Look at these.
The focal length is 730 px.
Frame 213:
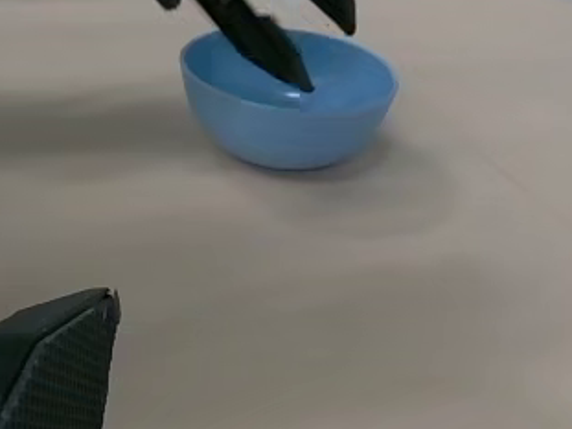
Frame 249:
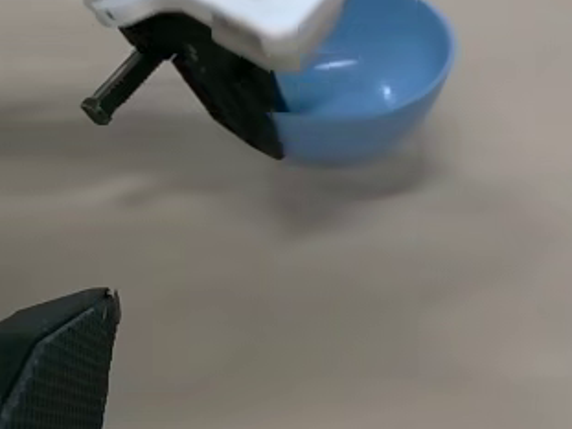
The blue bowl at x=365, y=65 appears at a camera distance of 17 inches.
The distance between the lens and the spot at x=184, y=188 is 15 inches.
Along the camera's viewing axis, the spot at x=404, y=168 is 17 inches out.
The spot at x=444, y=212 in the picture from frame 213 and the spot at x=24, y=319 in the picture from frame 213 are 14 inches apart.
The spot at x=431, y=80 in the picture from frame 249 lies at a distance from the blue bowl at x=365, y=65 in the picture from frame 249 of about 2 inches.
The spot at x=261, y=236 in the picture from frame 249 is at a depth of 14 inches.
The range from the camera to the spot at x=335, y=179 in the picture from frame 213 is 17 inches.
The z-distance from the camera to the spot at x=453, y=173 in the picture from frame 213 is 18 inches.
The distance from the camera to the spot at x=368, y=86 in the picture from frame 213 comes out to 18 inches.
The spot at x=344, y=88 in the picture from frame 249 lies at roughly 16 inches from the camera.
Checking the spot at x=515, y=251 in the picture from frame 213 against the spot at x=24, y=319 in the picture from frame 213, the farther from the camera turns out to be the spot at x=515, y=251 in the picture from frame 213.
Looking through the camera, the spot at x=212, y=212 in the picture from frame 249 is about 14 inches away.
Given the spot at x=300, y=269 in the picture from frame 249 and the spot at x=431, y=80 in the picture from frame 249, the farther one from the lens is the spot at x=431, y=80 in the picture from frame 249.
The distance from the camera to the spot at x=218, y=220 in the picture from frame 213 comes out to 15 inches.
